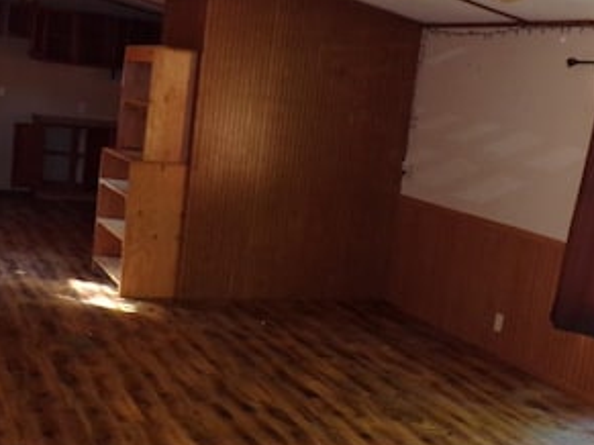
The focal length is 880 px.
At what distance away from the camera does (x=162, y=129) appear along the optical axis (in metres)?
6.63

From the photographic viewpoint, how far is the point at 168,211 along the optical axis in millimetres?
6712

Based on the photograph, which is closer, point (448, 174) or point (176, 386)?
point (176, 386)

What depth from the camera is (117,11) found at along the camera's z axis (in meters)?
10.8

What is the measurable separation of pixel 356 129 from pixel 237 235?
52.0 inches

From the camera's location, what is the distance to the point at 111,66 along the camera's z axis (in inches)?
431

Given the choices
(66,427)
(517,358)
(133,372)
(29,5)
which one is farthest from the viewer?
(29,5)

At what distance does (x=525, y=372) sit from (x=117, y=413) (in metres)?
2.88

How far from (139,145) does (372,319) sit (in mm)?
2390

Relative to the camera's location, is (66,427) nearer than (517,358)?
Yes

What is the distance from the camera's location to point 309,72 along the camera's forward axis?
6.98 metres

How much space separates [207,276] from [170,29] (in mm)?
2071

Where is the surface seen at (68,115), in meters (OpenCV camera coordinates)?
(-2.87, -1.34, 10.95)

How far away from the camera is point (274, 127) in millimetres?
6941

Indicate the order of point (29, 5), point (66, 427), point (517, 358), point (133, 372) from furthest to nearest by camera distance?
point (29, 5) → point (517, 358) → point (133, 372) → point (66, 427)

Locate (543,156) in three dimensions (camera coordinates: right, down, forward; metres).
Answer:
(1.66, -0.45, 5.98)

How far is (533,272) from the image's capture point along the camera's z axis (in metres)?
5.99

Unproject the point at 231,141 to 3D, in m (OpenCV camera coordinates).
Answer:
(-0.51, -0.63, 6.82)

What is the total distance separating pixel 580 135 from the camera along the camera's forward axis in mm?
5673

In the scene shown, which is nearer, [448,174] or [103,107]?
[448,174]

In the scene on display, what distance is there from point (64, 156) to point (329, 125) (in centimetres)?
483

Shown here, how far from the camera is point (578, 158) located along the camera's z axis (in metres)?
5.67

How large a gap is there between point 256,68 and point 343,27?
82 cm
